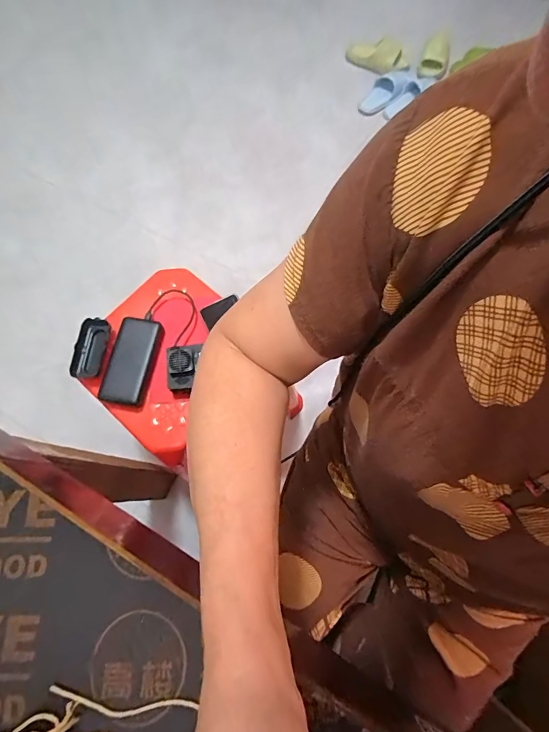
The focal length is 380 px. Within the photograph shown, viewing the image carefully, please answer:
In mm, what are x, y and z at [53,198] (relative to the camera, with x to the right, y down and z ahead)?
(-715, -541, 1235)

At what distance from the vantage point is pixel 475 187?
0.607 feet

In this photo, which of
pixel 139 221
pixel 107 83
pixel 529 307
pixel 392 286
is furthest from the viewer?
pixel 107 83

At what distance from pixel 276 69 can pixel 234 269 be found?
138.7cm

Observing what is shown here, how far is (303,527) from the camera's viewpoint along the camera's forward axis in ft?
1.500

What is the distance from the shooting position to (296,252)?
26.4cm

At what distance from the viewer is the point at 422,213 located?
20.0 cm

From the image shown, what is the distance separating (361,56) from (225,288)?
1.149 meters

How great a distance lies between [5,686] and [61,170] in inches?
60.62

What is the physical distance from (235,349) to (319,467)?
0.258 m

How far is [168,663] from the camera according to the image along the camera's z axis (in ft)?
0.823

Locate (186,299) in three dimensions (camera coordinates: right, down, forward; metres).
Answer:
(-0.164, -0.125, 0.715)

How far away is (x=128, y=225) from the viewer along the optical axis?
130.5 centimetres

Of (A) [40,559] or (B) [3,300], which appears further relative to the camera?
(B) [3,300]

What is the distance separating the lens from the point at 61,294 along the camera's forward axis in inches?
46.37

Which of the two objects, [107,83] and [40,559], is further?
[107,83]

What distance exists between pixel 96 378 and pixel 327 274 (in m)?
0.550

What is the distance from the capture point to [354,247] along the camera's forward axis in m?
0.230

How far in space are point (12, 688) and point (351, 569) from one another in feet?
1.147

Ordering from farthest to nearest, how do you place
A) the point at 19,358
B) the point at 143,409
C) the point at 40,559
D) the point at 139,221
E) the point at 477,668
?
the point at 139,221, the point at 19,358, the point at 143,409, the point at 477,668, the point at 40,559

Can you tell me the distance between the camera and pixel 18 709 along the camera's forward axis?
0.815ft

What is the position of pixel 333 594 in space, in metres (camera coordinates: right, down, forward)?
(0.072, 0.278, 0.465)

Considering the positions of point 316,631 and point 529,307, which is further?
point 316,631
